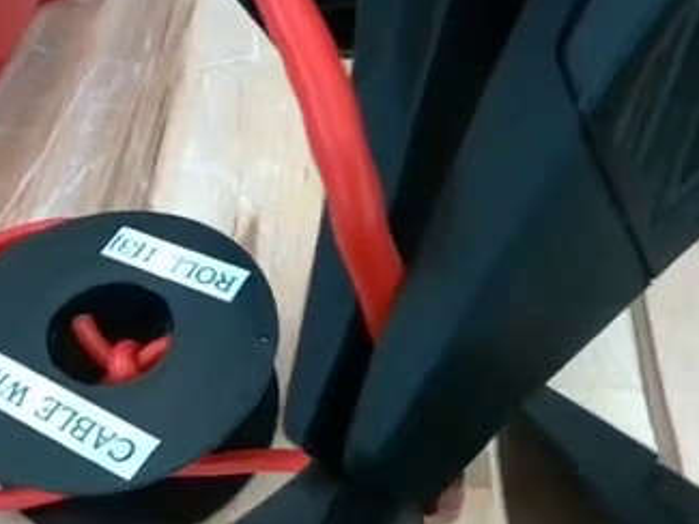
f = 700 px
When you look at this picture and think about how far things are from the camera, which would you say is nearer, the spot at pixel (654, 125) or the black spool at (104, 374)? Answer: the spot at pixel (654, 125)
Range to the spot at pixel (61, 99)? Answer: 9.4 inches
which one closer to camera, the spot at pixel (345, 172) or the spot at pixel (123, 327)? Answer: the spot at pixel (345, 172)
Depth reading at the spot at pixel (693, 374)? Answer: 7.3 inches
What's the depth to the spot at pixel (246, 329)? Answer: 5.7 inches
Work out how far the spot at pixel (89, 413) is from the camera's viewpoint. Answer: 5.2 inches
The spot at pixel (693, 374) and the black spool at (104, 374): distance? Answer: 5.9 inches
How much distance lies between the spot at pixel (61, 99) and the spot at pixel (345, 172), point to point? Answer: 8.1 inches
